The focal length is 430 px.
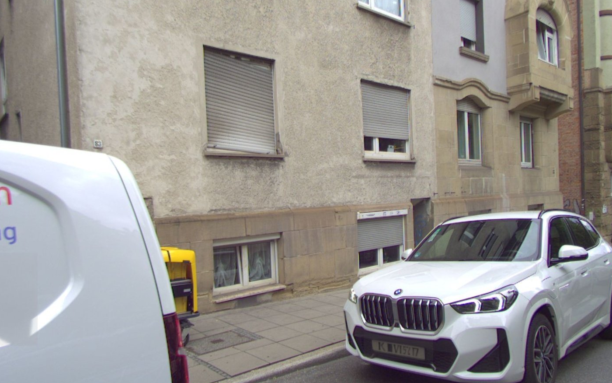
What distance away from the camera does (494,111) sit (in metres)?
13.7

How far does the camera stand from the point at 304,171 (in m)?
8.30

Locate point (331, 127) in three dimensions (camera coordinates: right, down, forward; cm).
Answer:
(51, -123, 878)

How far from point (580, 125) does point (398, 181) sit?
15.8 meters

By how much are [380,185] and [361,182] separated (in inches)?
25.4

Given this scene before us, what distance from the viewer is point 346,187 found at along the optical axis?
9.05 meters

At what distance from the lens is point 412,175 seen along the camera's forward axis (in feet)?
35.0

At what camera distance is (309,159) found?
329 inches

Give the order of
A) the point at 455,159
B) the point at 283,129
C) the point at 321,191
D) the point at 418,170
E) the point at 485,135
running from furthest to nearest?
1. the point at 485,135
2. the point at 455,159
3. the point at 418,170
4. the point at 321,191
5. the point at 283,129

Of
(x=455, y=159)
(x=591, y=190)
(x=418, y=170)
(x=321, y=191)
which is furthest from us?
(x=591, y=190)

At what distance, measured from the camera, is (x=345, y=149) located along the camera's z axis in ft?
29.7

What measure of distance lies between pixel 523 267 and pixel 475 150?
10.6 meters

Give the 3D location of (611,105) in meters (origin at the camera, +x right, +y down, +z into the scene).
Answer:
(14.13, -3.80, 21.16)

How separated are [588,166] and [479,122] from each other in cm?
1087

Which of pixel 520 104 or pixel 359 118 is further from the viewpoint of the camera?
pixel 520 104

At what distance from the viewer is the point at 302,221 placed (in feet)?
26.5

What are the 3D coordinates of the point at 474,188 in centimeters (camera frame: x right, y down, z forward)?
(480, -7, 1271)

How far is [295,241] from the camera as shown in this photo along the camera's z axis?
7907 mm

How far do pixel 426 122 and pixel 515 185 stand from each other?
5350mm

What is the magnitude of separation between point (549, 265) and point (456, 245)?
72.8 inches

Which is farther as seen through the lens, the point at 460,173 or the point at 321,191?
the point at 460,173

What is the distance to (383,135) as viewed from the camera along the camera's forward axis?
10.1 m
